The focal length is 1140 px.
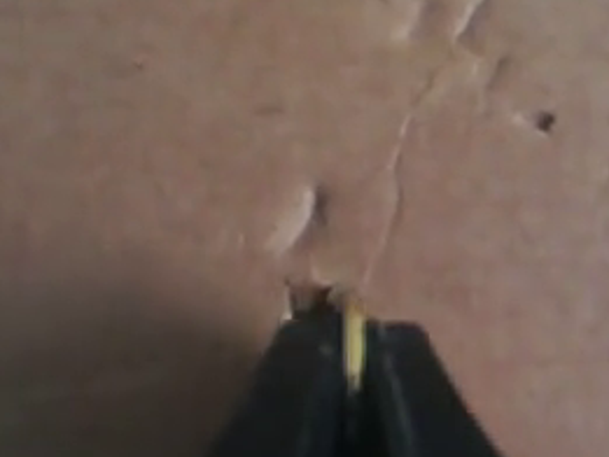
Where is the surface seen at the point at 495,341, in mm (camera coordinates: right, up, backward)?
(24, -14, -146)

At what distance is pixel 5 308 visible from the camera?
0.142m

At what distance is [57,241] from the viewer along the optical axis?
14.4 cm

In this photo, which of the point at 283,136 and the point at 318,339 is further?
the point at 283,136

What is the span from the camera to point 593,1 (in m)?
0.157

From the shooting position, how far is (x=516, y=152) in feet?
0.497

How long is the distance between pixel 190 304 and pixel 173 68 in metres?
0.031

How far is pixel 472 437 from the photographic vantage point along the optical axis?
0.306ft

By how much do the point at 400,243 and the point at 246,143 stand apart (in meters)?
0.024

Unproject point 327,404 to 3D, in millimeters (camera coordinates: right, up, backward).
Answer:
(2, -15, -99)

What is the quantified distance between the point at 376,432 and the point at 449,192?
5.9 cm

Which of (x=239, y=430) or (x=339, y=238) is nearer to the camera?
(x=239, y=430)

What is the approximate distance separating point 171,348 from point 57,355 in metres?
0.013

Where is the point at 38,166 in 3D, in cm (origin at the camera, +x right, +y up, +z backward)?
(-3.3, 0.8, -14.5)

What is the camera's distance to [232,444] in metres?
0.092

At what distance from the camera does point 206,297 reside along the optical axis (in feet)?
0.473

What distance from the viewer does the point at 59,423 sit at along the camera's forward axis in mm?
140

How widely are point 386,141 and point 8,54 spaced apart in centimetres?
5.0

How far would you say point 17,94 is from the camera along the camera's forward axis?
0.146 meters

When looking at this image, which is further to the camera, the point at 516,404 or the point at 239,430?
the point at 516,404

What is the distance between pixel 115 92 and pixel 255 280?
30 mm
